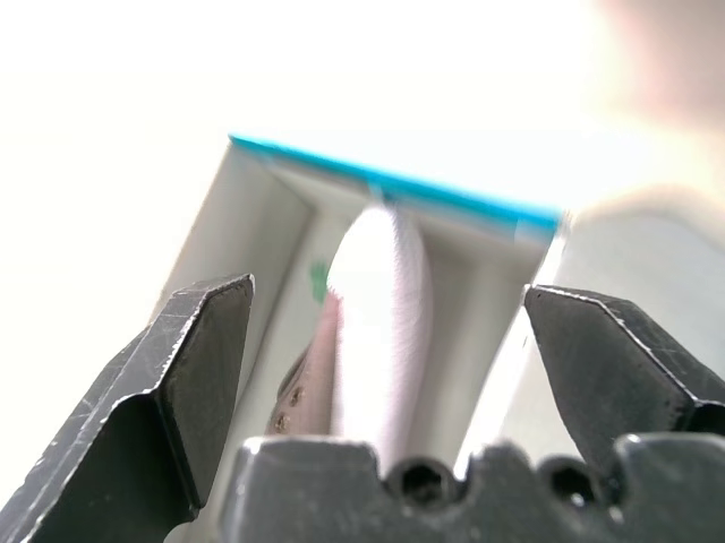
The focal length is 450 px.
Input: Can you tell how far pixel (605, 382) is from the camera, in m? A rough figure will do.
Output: 0.07 meters
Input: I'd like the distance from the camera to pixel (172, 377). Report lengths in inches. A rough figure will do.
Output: 2 inches
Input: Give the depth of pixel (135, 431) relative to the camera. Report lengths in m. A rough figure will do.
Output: 0.06 meters
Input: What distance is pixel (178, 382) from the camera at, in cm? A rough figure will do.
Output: 6 centimeters
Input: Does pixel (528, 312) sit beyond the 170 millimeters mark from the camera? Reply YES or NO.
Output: NO
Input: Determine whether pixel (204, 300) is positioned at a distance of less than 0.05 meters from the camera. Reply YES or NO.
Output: NO
